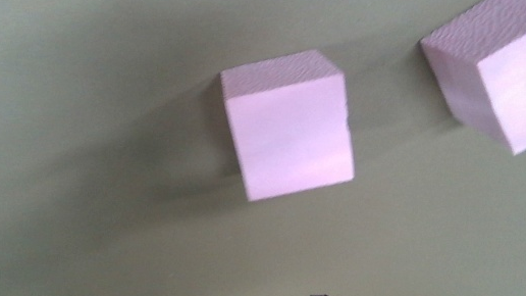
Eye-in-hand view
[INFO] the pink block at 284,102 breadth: 6.0 centimeters
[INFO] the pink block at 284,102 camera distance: 20.0 centimeters
